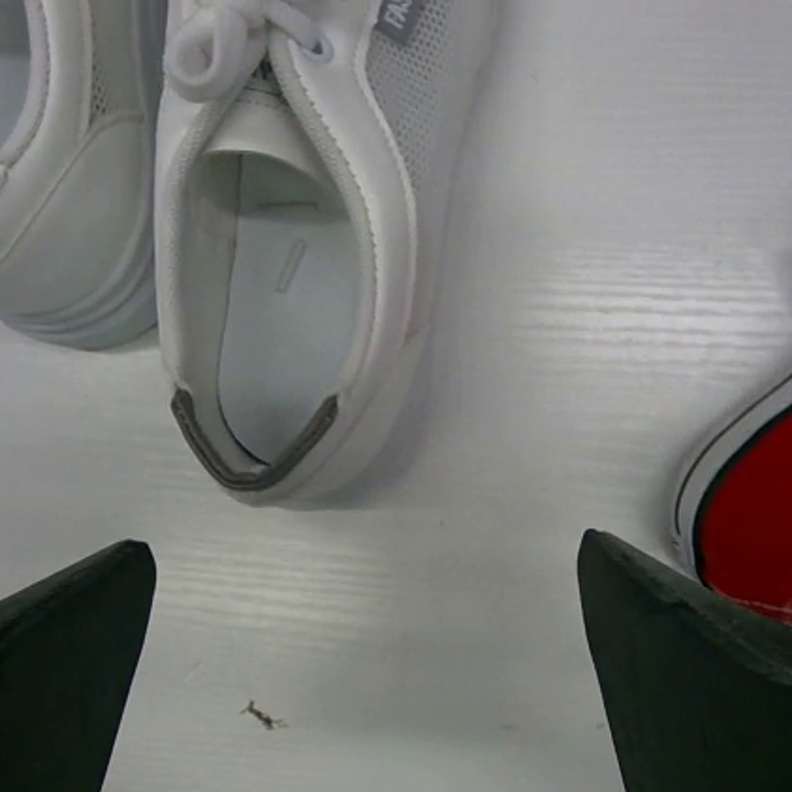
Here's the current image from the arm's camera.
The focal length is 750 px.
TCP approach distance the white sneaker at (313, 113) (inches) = 3.2
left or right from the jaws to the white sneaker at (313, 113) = left
